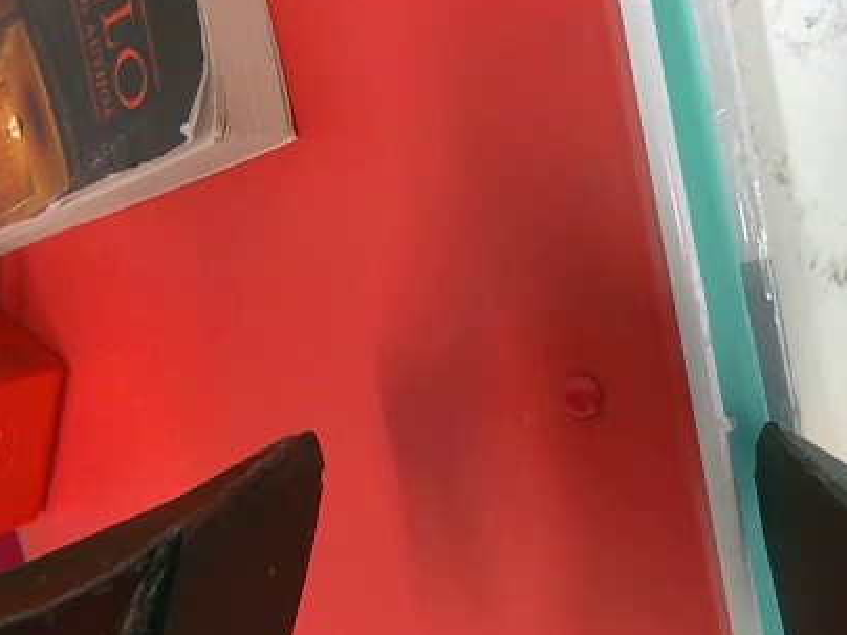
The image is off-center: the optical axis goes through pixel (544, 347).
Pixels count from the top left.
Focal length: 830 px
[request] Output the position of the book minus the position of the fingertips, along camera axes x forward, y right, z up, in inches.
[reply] (1.2, -4.1, 3.4)
